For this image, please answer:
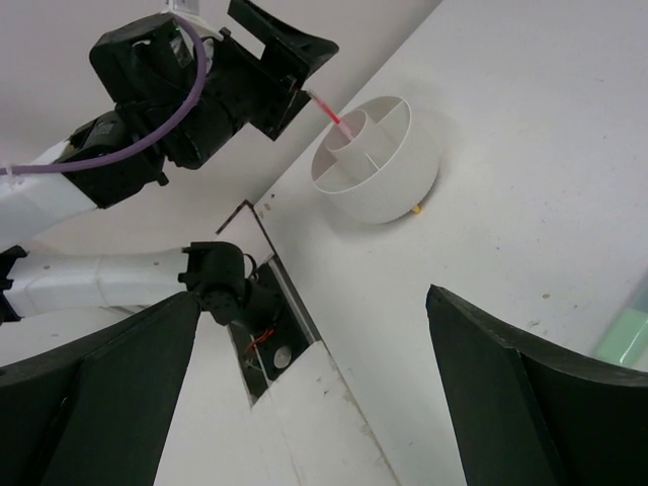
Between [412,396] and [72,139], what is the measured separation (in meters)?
0.402

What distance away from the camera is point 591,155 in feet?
1.256

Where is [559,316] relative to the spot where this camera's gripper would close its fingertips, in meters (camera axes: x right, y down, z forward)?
(0.200, 0.040, 0.181)

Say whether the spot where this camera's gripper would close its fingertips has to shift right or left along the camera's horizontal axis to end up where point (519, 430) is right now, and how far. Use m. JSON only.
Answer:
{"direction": "right", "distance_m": 0.044}

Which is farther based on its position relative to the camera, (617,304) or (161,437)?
(617,304)

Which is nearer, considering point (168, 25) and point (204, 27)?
point (168, 25)

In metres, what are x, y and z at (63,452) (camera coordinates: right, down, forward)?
(-0.049, 0.039, 0.074)

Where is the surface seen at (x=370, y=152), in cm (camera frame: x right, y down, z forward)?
(5.1, -10.7, 45.9)

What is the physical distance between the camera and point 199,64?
1.021 feet

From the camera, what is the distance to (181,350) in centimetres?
13.2

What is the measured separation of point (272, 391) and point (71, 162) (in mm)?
337

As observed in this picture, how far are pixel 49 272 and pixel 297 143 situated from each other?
480mm

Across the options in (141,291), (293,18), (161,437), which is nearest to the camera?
(161,437)

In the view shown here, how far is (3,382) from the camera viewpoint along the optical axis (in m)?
0.067

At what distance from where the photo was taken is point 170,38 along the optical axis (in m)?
0.294

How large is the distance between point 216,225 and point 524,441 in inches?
30.66

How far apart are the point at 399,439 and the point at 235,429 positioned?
9.46 inches

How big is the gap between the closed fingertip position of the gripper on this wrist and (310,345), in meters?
0.365

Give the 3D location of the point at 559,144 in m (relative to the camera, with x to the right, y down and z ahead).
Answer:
(0.243, -0.106, 0.412)

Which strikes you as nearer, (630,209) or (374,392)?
(630,209)

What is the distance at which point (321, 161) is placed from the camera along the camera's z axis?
0.511 meters

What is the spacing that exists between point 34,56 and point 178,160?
1.323 ft

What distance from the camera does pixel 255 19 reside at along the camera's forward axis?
34.2 centimetres

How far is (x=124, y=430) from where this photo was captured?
9.5cm

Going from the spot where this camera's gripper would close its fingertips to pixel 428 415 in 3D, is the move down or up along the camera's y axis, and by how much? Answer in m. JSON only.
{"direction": "down", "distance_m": 0.134}

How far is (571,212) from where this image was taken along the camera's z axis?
14.47 inches

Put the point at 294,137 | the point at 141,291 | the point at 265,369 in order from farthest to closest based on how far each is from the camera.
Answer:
the point at 294,137, the point at 265,369, the point at 141,291
